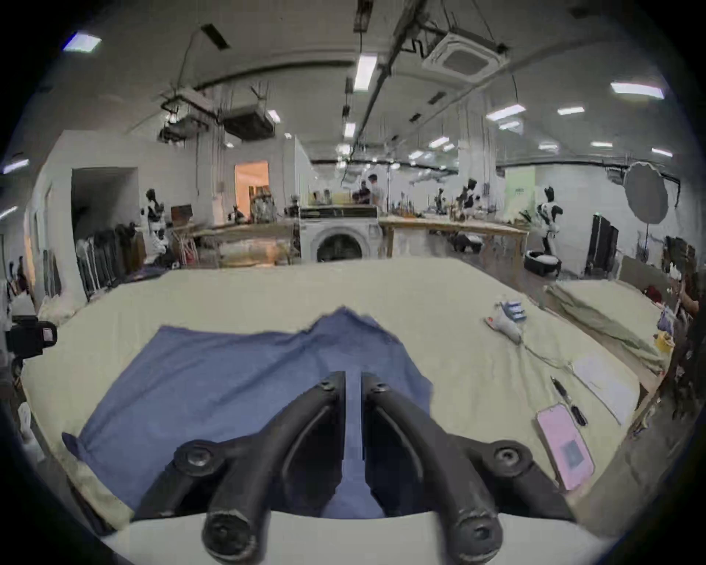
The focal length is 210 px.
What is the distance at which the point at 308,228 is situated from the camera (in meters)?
1.488

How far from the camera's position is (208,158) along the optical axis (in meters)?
4.374

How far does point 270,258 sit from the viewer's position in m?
1.764

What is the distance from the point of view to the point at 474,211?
3.685m

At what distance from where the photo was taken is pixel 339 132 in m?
6.920

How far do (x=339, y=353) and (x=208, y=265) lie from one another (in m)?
4.037

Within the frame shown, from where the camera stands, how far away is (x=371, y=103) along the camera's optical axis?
412.1 centimetres

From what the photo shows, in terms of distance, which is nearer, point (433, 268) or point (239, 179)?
point (433, 268)

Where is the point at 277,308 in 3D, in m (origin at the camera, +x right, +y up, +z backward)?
(-0.227, -0.078, -0.603)

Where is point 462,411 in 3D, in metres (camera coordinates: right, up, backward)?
(0.178, -0.210, -0.268)

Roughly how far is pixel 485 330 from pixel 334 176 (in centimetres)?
847.4

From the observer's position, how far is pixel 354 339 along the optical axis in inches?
17.09

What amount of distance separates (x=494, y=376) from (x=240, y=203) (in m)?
7.271

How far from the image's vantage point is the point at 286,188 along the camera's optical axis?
18.848 ft

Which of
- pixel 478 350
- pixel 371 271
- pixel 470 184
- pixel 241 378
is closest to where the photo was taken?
pixel 241 378

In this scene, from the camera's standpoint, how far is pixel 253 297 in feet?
2.193

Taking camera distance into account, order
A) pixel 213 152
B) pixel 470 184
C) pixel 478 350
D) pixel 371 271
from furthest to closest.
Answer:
pixel 213 152
pixel 470 184
pixel 371 271
pixel 478 350

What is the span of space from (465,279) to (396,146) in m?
8.684

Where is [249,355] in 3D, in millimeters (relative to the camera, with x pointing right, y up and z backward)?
(-219, -154, -390)

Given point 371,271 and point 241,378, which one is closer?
point 241,378

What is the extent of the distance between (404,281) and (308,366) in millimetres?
550

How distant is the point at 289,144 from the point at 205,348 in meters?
6.759

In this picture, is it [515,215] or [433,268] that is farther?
[515,215]
